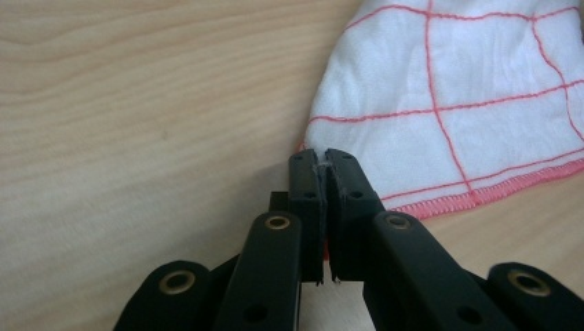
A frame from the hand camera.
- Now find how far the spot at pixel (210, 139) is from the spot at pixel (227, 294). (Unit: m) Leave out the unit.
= 0.075
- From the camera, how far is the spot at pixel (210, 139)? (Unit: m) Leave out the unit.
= 0.116
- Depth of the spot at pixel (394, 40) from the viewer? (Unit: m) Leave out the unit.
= 0.154
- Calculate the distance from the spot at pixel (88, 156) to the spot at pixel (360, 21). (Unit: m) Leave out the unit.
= 0.137
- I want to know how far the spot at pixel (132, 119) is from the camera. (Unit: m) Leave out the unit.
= 0.113
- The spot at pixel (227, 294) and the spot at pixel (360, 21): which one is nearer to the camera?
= spot at pixel (227, 294)
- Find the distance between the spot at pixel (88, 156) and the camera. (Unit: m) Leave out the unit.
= 0.103
